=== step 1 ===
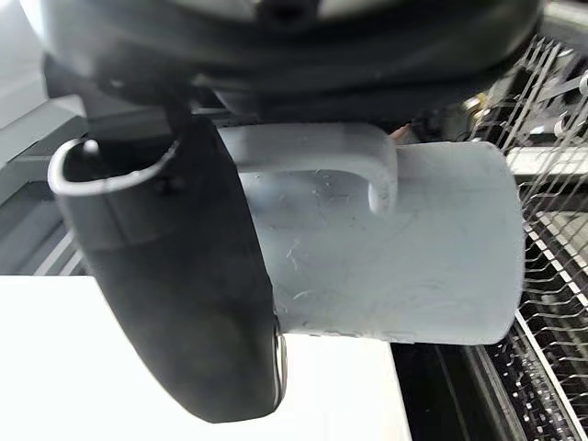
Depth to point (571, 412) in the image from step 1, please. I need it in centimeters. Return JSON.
{"result_cm": 30.7}
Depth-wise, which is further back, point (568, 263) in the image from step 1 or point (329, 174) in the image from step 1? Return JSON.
{"result": "point (568, 263) in the image from step 1"}
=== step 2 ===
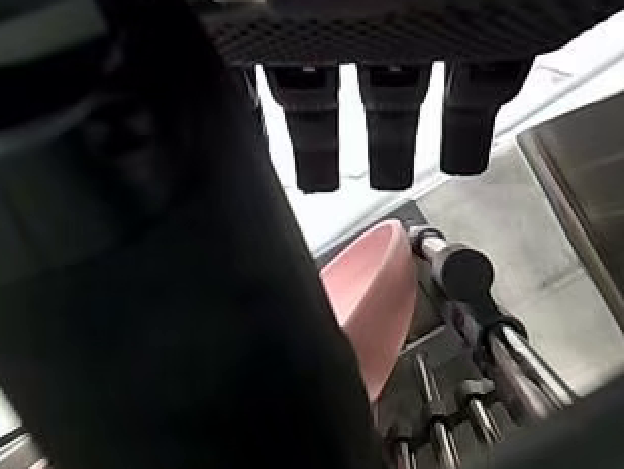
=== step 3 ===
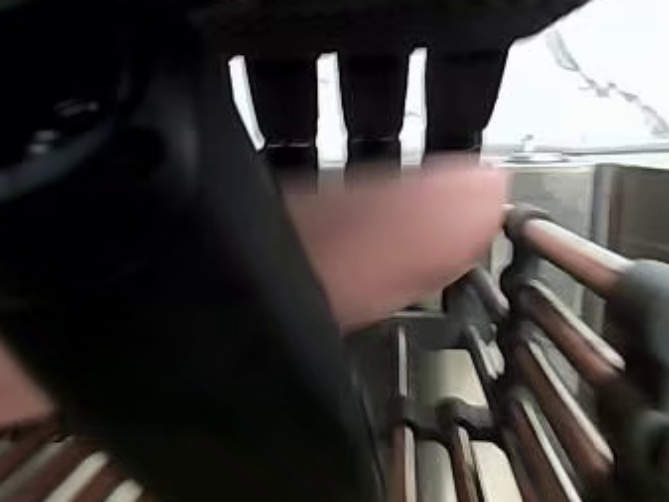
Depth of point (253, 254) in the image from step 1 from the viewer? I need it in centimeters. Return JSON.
{"result_cm": 6.2}
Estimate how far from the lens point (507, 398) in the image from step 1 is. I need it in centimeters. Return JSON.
{"result_cm": 33.1}
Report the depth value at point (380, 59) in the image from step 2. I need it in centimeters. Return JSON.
{"result_cm": 7.7}
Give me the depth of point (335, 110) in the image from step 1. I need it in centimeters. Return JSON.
{"result_cm": 5.7}
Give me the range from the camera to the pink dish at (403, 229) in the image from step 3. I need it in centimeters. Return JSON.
{"result_cm": 11.6}
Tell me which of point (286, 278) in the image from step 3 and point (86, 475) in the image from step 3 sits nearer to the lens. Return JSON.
{"result": "point (286, 278) in the image from step 3"}
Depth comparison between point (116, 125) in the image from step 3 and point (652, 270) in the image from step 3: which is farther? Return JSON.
{"result": "point (652, 270) in the image from step 3"}
